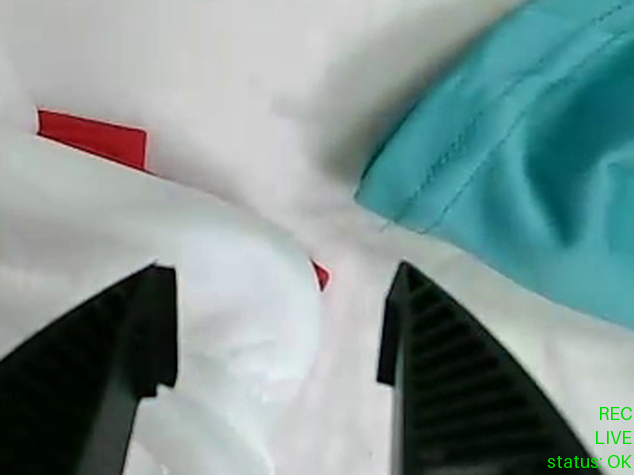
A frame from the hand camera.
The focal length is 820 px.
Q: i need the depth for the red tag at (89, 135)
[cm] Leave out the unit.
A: 21.0
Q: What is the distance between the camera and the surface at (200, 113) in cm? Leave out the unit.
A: 21.1
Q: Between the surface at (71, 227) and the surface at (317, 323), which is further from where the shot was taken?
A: surface at (317, 323)
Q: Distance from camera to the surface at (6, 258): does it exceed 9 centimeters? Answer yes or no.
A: yes
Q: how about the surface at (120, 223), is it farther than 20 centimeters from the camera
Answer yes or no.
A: no
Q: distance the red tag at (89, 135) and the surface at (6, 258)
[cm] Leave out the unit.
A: 6.7
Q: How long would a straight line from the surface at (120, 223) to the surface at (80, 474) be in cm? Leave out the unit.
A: 7.1
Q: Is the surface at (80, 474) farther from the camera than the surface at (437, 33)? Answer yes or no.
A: no
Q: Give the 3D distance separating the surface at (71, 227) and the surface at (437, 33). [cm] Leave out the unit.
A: 10.7
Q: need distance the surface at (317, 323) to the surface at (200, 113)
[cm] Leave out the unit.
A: 6.5
